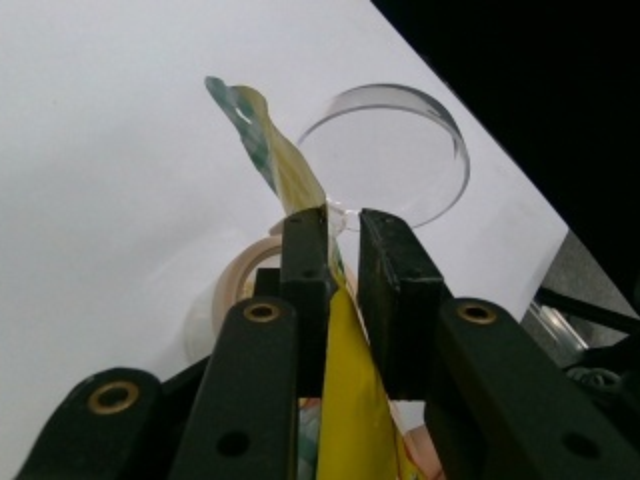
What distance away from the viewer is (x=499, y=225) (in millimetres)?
447

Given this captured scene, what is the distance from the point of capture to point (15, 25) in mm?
290

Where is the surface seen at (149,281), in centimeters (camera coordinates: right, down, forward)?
(-11.1, 2.7, 27.6)

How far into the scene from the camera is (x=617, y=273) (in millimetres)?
1248

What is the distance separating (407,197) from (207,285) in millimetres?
153

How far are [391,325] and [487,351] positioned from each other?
21mm

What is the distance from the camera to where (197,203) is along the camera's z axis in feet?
1.013

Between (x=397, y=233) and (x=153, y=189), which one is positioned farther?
(x=153, y=189)

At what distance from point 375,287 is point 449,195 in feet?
0.396

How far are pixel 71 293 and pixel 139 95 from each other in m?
0.154

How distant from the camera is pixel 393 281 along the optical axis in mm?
83

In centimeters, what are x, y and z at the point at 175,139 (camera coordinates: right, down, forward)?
(-10.8, -7.5, 31.7)

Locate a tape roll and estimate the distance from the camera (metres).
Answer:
(239, 287), 0.207 metres

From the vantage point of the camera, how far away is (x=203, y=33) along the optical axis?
362 millimetres

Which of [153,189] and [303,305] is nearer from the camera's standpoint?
[303,305]

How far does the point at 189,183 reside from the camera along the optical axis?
311mm

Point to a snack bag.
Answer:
[345, 399]

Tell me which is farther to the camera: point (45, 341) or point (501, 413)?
point (45, 341)

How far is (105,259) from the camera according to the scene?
267 millimetres
